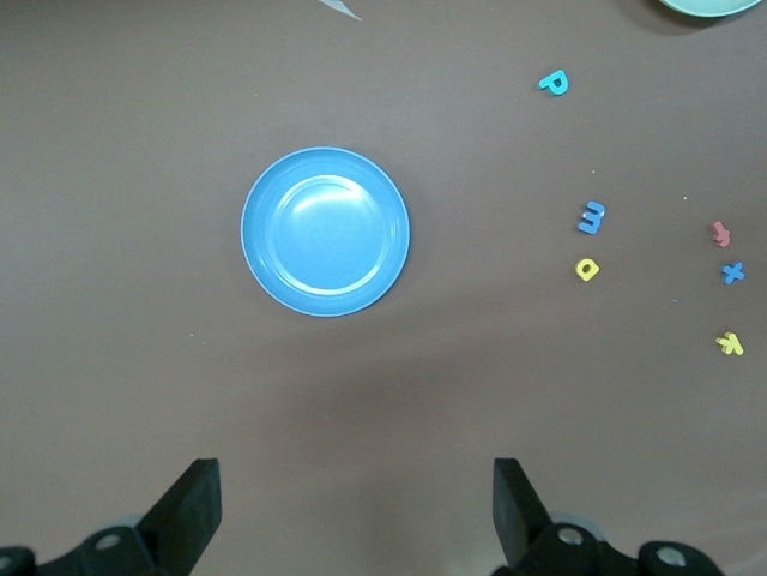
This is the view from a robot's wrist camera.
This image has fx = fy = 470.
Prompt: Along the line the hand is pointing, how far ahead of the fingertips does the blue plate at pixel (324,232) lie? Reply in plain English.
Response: Still 0.409 m.

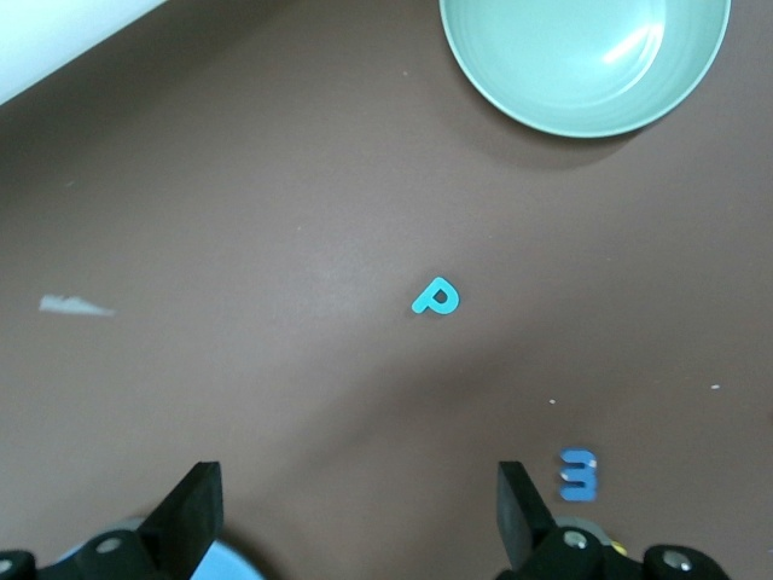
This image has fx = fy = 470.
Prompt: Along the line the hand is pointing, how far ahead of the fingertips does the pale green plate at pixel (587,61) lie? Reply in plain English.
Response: Still 0.199 m.

